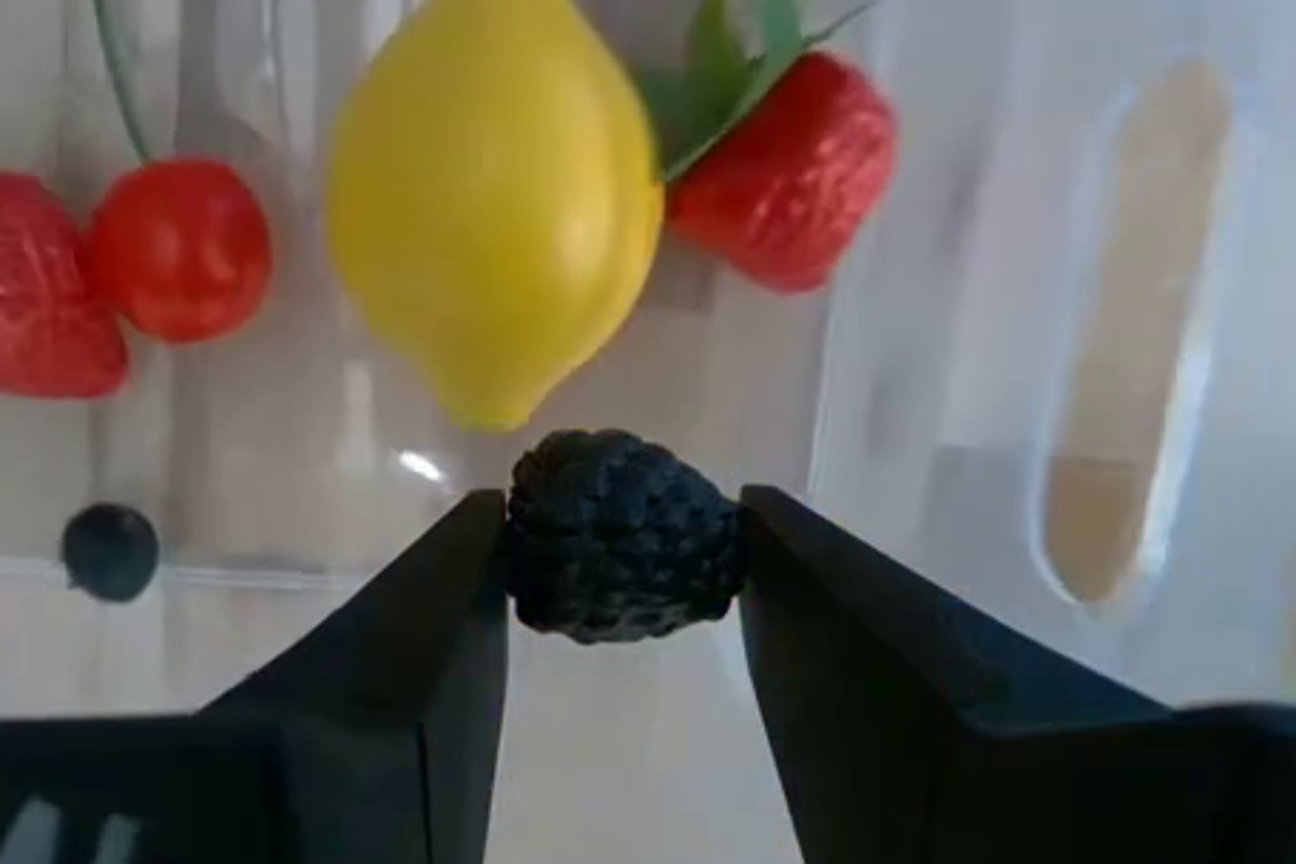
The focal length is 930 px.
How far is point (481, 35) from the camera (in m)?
0.113
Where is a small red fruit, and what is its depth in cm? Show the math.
Pixel: (177, 240)
Edge pixels: (168, 159), (194, 339)
Size in pixels = √((194 - 168)² + (339 - 159)²) = 182 px
True size ≈ 2.7 cm
Depth = focal length · true size / size in pixels = 930 · 2.7 / 182 = 13.8 cm
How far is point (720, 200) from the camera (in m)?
0.133
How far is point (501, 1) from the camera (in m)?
0.114
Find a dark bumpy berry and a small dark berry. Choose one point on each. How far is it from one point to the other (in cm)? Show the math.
Dark bumpy berry: pixel (626, 544), depth ≈ 9.6 cm
Small dark berry: pixel (109, 544), depth ≈ 15.5 cm
Offset in the image plane ≈ 8.2 cm
Depth offset = 15.5 - 9.6 = 5.9 cm
Total distance = √(offset in the image plane² + depth offset²) = √(8.2² + 5.9²) = 10.1 cm
